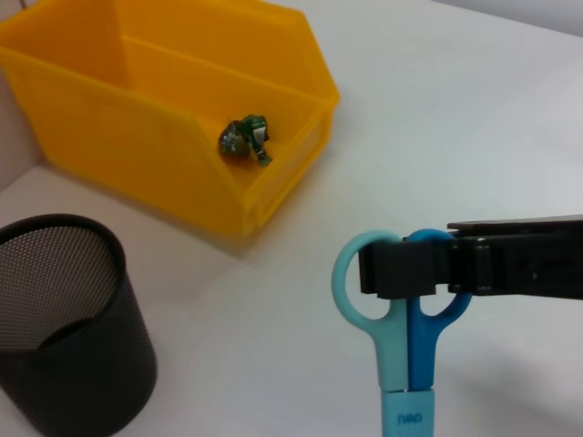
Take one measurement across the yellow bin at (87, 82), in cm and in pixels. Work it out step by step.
Actual span ~ 23.2 cm
Edge pixels: (29, 118), (332, 118)
Span in pixels = 332 - 29 = 303 px
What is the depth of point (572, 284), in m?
0.224
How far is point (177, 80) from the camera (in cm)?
49.3
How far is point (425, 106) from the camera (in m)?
0.530
